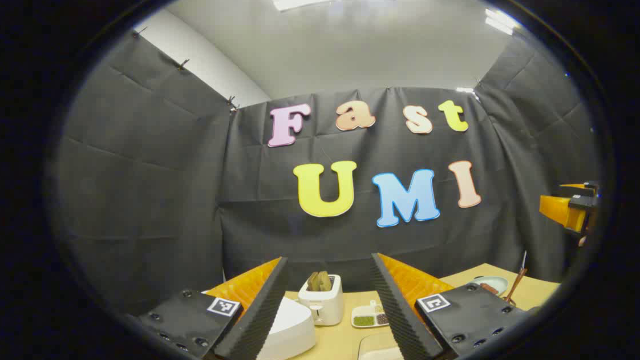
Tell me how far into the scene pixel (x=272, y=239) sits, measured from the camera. Around 95 centimeters.
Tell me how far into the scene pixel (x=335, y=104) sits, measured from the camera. Around 116 centimeters.
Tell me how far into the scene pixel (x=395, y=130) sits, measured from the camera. Around 98 centimeters.
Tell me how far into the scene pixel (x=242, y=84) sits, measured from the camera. Around 236 centimeters.
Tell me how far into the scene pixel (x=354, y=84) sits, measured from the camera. Around 256 centimeters.
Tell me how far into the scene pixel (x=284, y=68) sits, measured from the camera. Around 234 centimeters.
